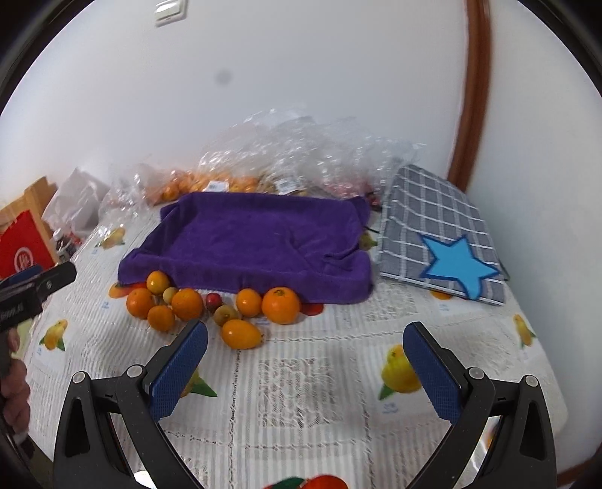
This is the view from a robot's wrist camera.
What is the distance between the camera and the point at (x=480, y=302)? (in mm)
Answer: approx. 288 mm
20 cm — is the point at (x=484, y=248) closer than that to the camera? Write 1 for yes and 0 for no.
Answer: 0
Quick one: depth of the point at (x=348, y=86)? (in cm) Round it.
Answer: approx. 44 cm
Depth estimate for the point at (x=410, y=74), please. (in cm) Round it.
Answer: approx. 41 cm
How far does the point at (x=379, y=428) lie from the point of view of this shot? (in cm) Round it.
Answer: approx. 17 cm
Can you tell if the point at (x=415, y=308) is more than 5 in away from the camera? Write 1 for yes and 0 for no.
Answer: 1
